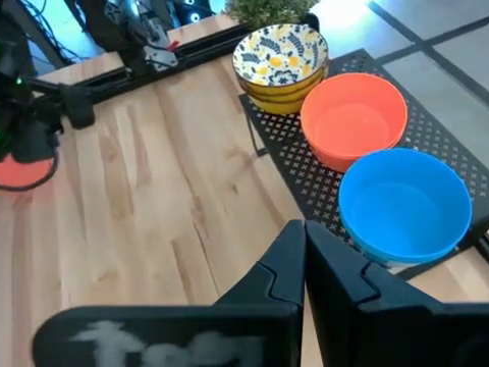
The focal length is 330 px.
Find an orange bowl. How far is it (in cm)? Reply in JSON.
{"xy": [354, 111], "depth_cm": 42.5}
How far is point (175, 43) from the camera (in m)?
0.80
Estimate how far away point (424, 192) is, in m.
0.35
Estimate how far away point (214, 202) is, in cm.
56.2
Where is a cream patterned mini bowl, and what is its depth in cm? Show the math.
Location: (281, 52)
Edges: (233, 64), (327, 55)
Size in the image = √((327 − 233)² + (64 − 55)²) = 94 px
Real size ≈ 11.9 cm
Distance from the camera = focal length × real size ÷ size in the image = 330 × 11.9 ÷ 94 = 41.8 cm
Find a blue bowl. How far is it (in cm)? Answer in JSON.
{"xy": [405, 203], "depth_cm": 34.9}
